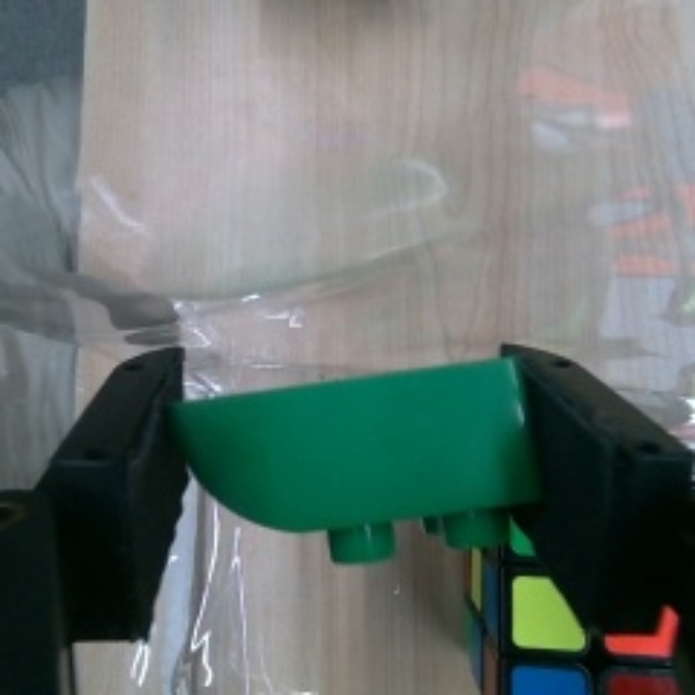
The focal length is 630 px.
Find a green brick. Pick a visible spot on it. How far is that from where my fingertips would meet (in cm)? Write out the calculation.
Where the fingertips would meet: at (334, 396), depth ≈ 11.2 cm
Green brick: at (354, 447), depth ≈ 8.4 cm
Forward = object depth − fingertip depth = 8.4 − 11.2 = -2.8 cm
Right of the fingertips ≈ 0.0 cm
Down from the fingertips ≈ 0.5 cm
Distance = √(forward² + right² + down²) = √((-2.8)² + 0.0² + 0.5²) = 2.8 cm
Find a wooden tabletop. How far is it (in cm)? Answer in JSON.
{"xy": [279, 146], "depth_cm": 20.8}
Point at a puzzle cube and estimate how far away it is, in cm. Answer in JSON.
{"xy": [540, 624], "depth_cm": 12.9}
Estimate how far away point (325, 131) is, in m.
0.21
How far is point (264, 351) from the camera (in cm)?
20.1
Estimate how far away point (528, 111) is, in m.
0.20
